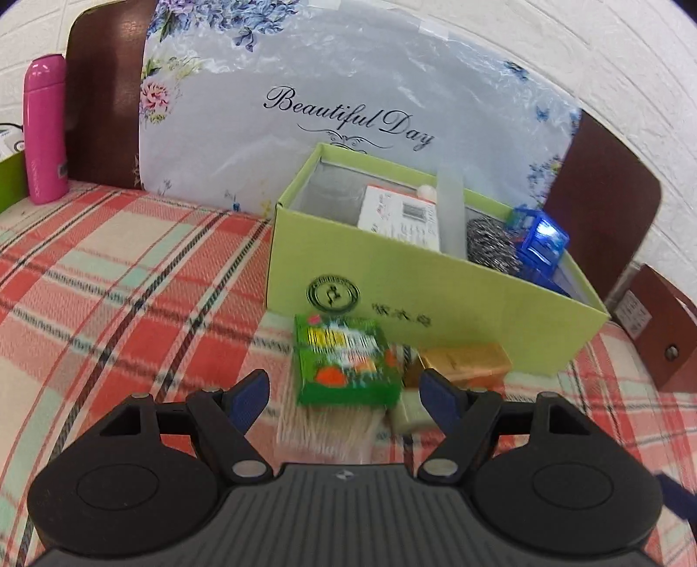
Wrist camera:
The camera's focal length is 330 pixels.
Operator: Using depth, how far is the spot at (228, 104) from the spot at (79, 173)? Answer in centimetres. Reply in plain English.
Robot: roughly 26.0 cm
Operator: Which one is closer to the lens, the spot at (228, 104) or the spot at (79, 173), in this image? Reply in plain English.
Robot: The spot at (228, 104) is closest.
Operator: Is it the case that the spot at (177, 197) is closer to the camera than the spot at (86, 449)? Reply YES or NO.
Robot: NO
Operator: checking depth order, the spot at (418, 63) or the spot at (340, 384) nearer the camera? Reply in plain English.
Robot: the spot at (340, 384)
Operator: Tell me the distance between the camera and the spot at (538, 193). Answer in centimetres. Reply in plain English.
Robot: 30.8 cm.
